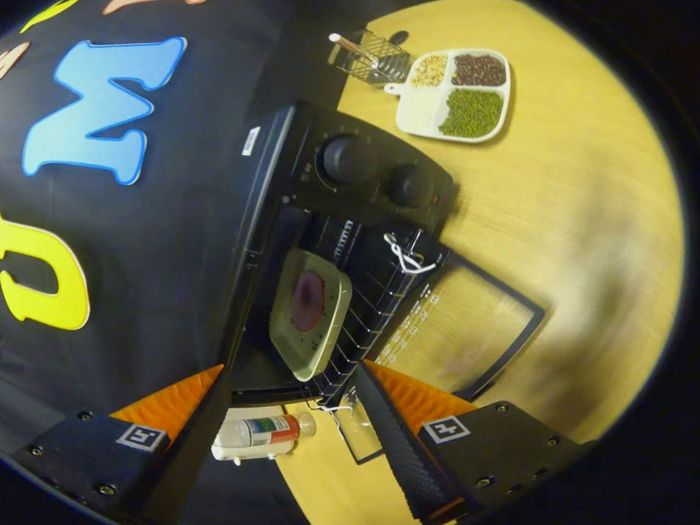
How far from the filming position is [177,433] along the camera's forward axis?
6.1 cm

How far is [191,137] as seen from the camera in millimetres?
332

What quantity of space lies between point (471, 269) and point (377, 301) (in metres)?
0.094

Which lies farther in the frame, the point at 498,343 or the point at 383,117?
the point at 383,117

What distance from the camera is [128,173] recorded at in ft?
0.987

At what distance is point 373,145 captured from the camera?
0.568ft

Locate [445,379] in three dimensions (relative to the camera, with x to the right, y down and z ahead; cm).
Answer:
(9.4, 11.7, 21.1)

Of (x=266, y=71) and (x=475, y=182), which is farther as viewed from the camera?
(x=266, y=71)

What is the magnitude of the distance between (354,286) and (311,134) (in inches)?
7.12

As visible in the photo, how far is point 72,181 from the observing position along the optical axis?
0.240 metres

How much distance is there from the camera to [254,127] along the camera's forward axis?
0.188m

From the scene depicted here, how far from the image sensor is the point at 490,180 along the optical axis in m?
0.220

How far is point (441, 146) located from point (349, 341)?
10.34 inches

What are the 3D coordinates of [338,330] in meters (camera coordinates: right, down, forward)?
(-0.010, 0.078, 0.262)

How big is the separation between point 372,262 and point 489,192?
5.63 inches

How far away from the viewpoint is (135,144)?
284mm

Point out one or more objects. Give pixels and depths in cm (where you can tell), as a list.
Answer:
- wire basket [370,54]
- black electric oven [370,174]: 17.3 cm
- bottle [259,434]: 32.5 cm
- pale plate [325,339]: 26.3 cm

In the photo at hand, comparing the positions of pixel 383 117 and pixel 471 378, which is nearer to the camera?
pixel 471 378
